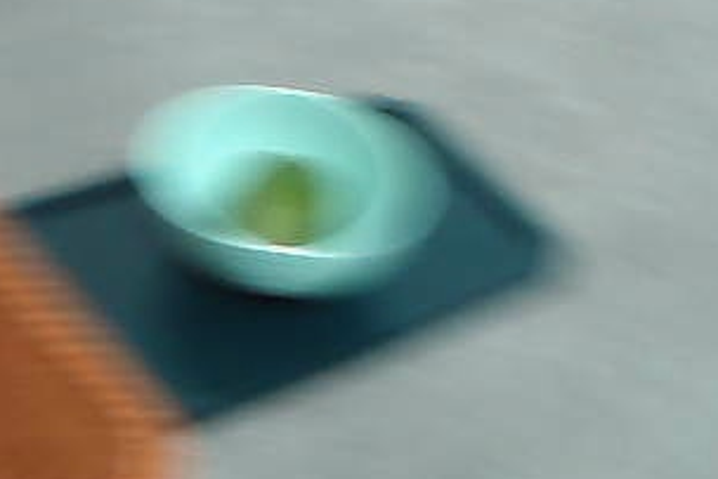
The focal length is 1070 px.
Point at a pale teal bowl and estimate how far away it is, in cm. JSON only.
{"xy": [201, 147], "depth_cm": 52.1}
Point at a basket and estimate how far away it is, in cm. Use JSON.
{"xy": [12, 458], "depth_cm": 43.6}
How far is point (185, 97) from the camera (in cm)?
63.1
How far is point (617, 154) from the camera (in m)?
0.628
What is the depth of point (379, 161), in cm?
52.1
